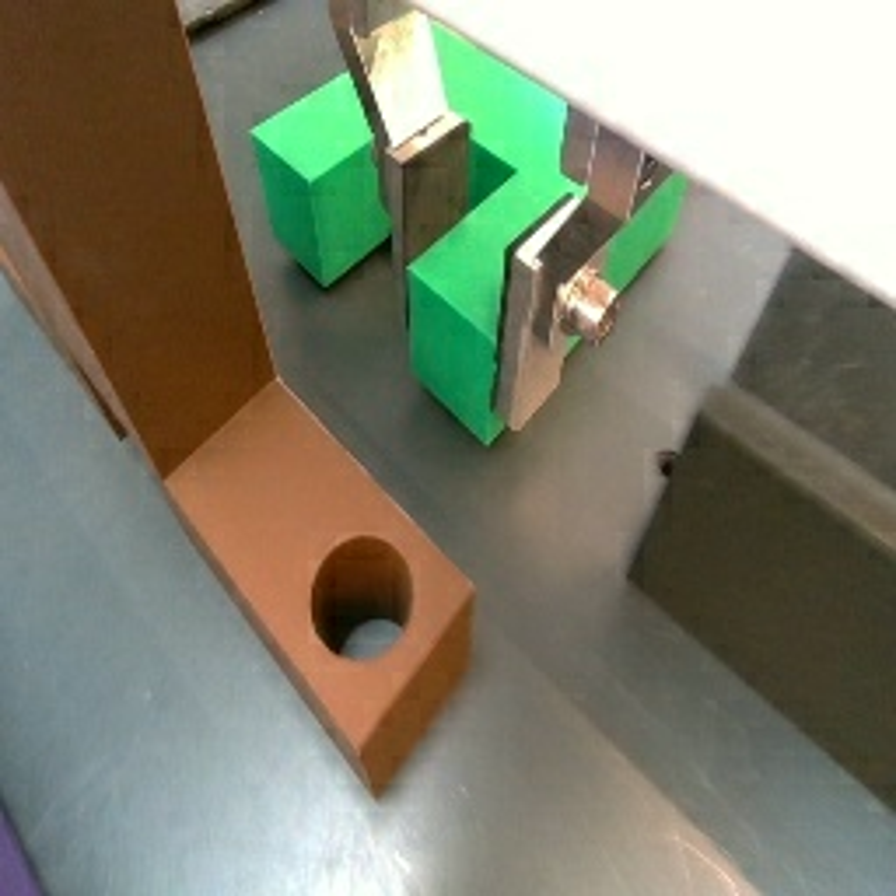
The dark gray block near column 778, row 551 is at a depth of 100 millimeters.
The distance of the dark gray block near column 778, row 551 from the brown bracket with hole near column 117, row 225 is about 121 millimeters.
